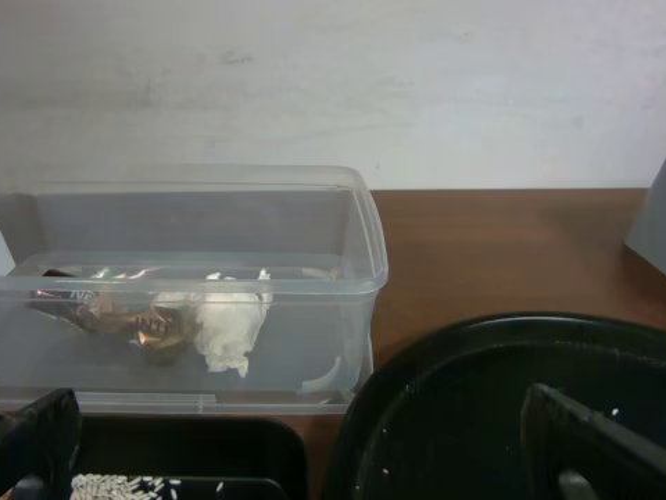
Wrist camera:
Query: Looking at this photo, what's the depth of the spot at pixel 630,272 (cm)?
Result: Estimated at 48.1 centimeters.
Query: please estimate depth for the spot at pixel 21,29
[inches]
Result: 19.4 inches.
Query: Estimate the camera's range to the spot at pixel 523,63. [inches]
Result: Roughly 22.7 inches from the viewpoint.
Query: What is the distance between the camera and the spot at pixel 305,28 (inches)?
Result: Its depth is about 20.7 inches.
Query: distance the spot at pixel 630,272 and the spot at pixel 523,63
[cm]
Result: I get 28.3 centimeters.
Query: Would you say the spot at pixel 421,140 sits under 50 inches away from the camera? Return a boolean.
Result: true
